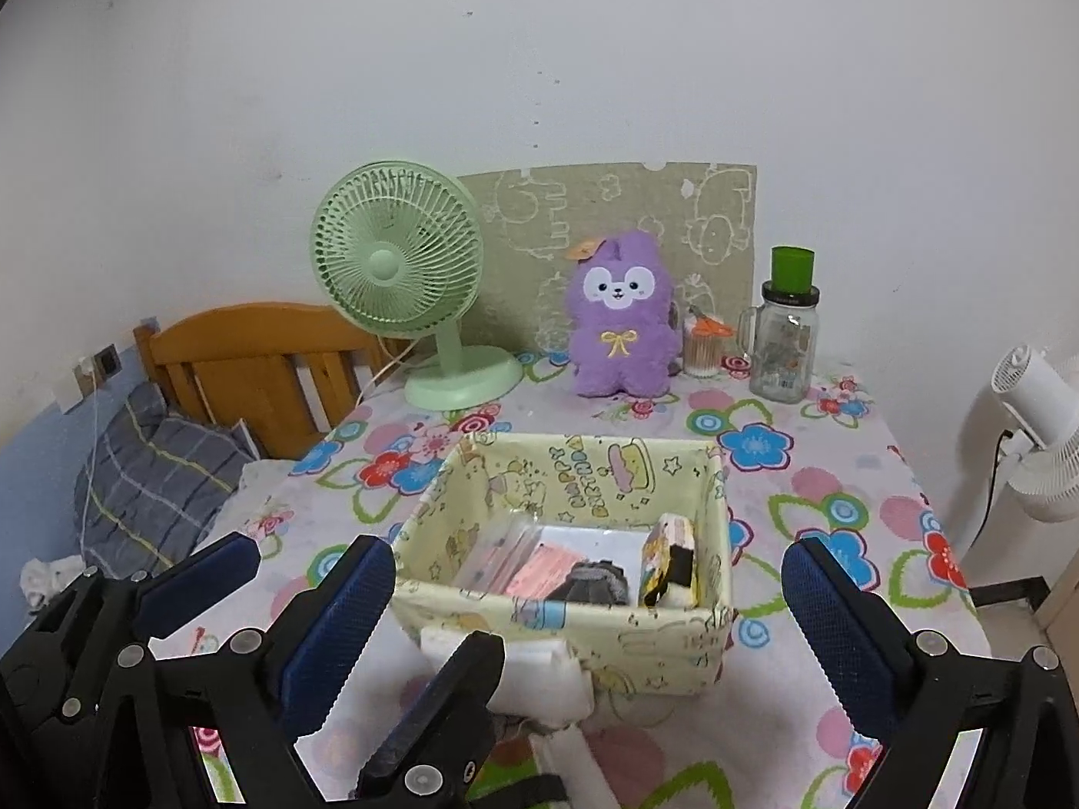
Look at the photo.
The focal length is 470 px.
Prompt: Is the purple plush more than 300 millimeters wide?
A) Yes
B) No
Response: B

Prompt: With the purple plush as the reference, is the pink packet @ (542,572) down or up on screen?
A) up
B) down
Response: B

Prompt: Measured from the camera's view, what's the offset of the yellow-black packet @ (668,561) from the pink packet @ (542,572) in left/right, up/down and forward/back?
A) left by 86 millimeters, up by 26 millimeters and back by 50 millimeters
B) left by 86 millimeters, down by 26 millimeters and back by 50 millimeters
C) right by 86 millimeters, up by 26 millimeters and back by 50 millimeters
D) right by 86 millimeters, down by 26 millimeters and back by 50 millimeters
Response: C

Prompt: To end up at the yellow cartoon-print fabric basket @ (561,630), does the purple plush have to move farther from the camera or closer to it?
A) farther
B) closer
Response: B

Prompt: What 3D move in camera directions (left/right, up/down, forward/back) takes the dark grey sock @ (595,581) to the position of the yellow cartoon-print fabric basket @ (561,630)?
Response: Left by 19 millimeters, down by 1 millimeter and back by 71 millimeters.

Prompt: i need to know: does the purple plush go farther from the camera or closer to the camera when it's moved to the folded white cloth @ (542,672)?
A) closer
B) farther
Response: A

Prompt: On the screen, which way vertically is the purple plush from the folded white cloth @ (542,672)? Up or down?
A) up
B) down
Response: A

